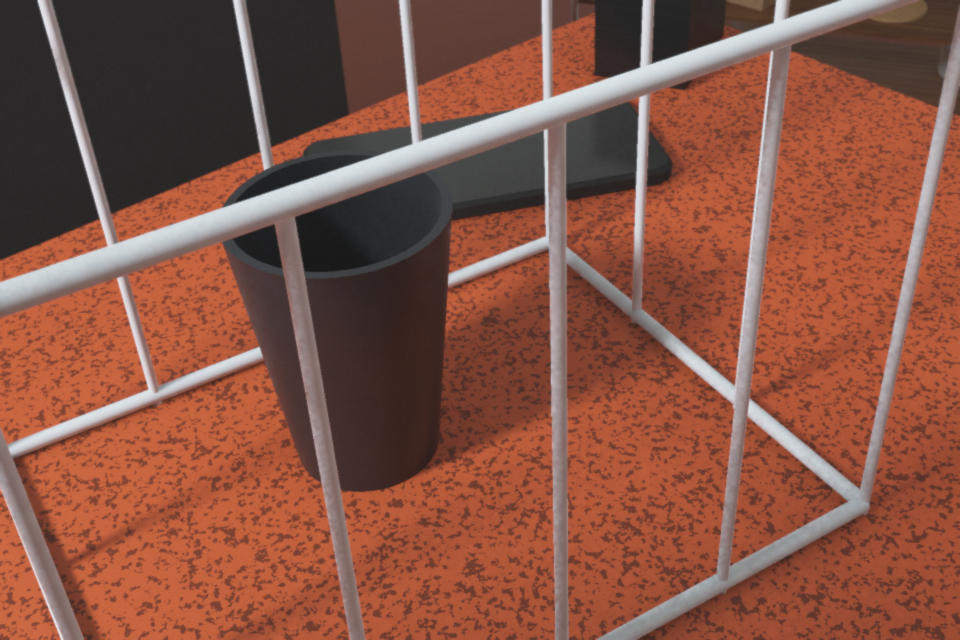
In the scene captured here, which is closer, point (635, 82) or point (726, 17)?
point (635, 82)

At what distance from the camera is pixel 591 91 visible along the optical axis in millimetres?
226

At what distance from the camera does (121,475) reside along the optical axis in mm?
402

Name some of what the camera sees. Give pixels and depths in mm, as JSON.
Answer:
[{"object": "cup", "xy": [357, 316], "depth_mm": 337}]

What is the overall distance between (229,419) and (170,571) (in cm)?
6.8

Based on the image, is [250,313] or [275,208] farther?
[250,313]

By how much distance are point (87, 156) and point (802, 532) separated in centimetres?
24.1

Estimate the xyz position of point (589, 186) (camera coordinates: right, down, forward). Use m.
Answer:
(0.046, -0.057, 0.517)

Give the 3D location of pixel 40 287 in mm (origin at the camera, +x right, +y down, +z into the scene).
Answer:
(-67, -5, 186)

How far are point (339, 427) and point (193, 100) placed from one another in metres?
0.63

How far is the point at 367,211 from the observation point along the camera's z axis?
1.268 ft

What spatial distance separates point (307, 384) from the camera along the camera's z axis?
0.745 ft

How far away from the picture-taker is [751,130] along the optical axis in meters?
0.56

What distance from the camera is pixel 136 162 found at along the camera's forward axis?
0.93 m

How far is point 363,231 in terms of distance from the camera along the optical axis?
15.37 inches

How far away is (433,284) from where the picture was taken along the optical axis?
13.74 inches

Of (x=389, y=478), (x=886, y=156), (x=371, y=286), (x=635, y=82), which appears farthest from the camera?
(x=886, y=156)

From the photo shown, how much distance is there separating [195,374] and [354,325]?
0.12 metres
